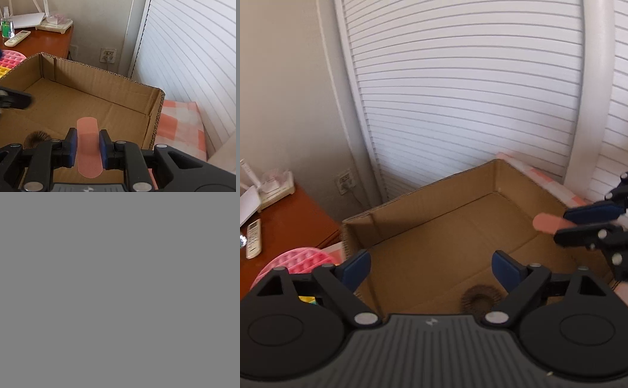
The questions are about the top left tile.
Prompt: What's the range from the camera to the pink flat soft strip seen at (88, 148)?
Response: 13.3 centimetres

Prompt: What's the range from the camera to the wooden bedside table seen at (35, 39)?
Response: 63.2 centimetres

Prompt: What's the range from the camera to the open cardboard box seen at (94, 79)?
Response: 33.6 centimetres

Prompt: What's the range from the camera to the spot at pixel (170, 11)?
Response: 57.2 centimetres

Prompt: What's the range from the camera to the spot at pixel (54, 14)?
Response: 70.5 centimetres

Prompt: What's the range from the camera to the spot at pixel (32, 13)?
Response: 76.5 centimetres

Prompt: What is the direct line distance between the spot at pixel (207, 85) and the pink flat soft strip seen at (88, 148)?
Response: 35.0 centimetres

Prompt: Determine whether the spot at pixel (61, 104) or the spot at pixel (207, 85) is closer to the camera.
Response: the spot at pixel (61, 104)

